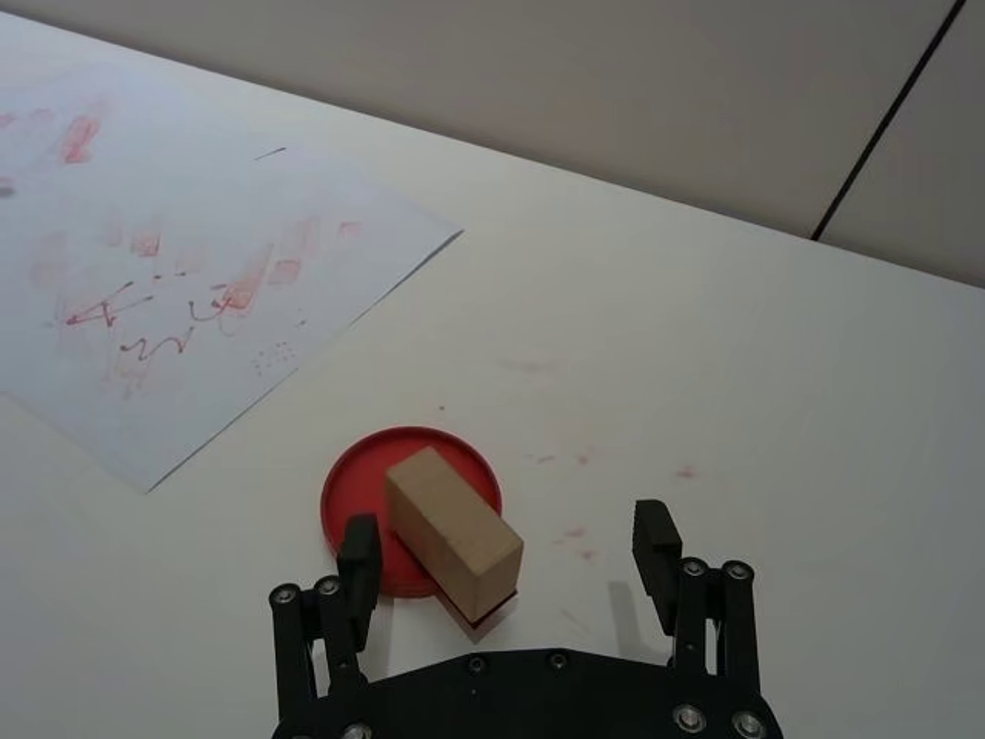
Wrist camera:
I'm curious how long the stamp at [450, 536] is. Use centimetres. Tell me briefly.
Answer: 5.7 centimeters.
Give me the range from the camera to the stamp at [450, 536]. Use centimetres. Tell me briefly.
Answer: Roughly 18.0 centimeters from the viewpoint.
